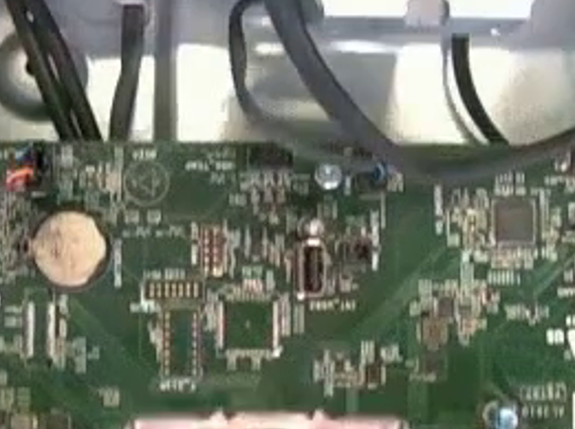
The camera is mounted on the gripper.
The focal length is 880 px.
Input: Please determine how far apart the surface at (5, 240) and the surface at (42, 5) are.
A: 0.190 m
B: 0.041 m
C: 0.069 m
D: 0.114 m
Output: C
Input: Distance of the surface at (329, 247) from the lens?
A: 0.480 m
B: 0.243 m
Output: B
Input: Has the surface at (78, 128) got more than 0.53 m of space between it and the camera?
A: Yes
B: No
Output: B
